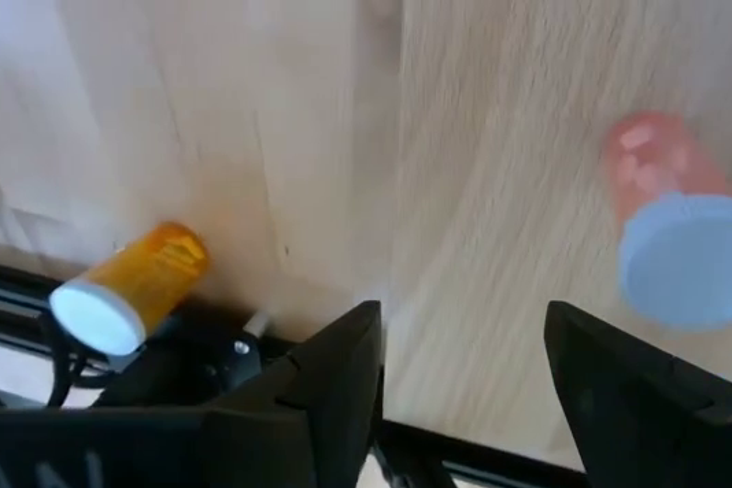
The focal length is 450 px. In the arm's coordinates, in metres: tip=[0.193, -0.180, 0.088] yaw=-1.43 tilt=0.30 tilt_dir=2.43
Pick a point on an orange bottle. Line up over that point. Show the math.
Orange bottle: at (130, 291)
Spot straight below the gripper: (488, 222)
Error right in the picture ≈ -0.173 m
Error up in the picture ≈ -0.057 m
Picture right, in the arm's axes = (cos(yaw), sin(yaw)) = (cos(-1.43), sin(-1.43)) = (0.140, -0.990)
Picture up, in the arm's axes = (-sin(yaw), cos(yaw)) = (0.990, 0.140)
Move = error right × picture right + error up × picture up = -0.173 × (0.140, -0.990) + (-0.057) × (0.990, 0.140) = (-0.081, 0.163) m
Goal = tip + move = (0.193, -0.180) + (-0.081, 0.163) = (0.112, -0.017) m
Length of the move = √((-0.081)² + 0.163²) = 0.182 m
Already lined up (within 0.02 m)? 0.182 ≥ 0.02, so no
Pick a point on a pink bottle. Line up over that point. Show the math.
Pink bottle: at (686, 233)
Spot straight below the gripper: (488, 222)
Error right in the picture ≈ 0.041 m
Error up in the picture ≈ 0.034 m (measured in the arm's xy plane; from this camera angle, the point appears below the landing spot)
Picture right, in the arm's axes = (cos(yaw), sin(yaw)) = (cos(-1.43), sin(-1.43)) = (0.140, -0.990)
Picture up, in the arm's axes = (-sin(yaw), cos(yaw)) = (0.990, 0.140)
Move = error right × picture right + error up × picture up = 0.041 × (0.140, -0.990) + 0.034 × (0.990, 0.140) = (0.039, -0.036) m
Goal = tip + move = (0.193, -0.180) + (0.039, -0.036) = (0.232, -0.216) m
Length of the move = √(0.039² + (-0.036)²) = 0.053 m
Already lined up (within 0.02 m)? 0.053 ≥ 0.02, so no
